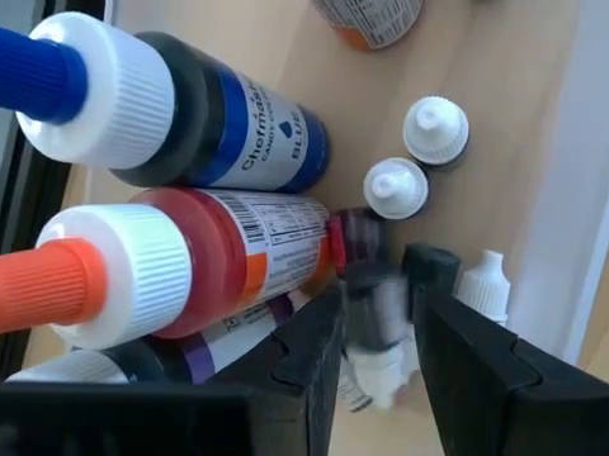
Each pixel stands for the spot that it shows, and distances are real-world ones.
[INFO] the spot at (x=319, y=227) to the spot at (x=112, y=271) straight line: 7.3 centimetres
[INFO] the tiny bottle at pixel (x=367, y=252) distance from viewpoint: 13.5 centimetres
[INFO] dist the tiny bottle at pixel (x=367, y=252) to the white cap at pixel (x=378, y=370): 3.7 centimetres
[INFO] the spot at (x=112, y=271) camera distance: 7.5 centimetres
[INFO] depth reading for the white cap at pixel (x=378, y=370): 12.5 centimetres
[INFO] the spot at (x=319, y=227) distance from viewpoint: 13.7 centimetres
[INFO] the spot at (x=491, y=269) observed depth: 13.4 centimetres
